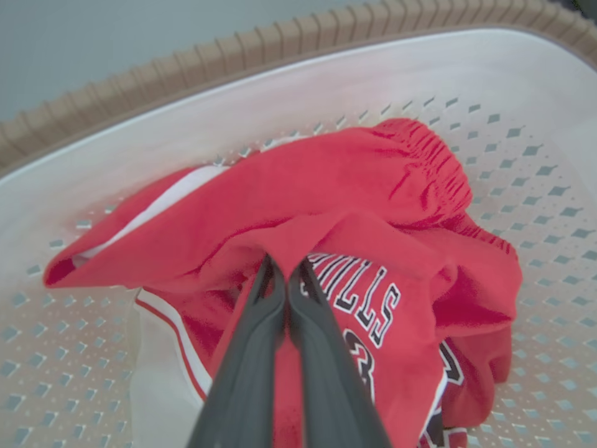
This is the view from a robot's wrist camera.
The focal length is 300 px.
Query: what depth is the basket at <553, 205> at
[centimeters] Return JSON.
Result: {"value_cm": 15.0}
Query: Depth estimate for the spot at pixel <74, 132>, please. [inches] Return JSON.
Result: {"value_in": 3.7}
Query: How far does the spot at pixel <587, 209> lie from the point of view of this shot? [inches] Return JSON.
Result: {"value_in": 5.4}
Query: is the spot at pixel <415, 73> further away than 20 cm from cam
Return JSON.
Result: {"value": false}
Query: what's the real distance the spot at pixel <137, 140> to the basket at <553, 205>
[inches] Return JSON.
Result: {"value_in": 7.5}
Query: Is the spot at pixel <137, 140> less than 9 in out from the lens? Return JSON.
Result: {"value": true}
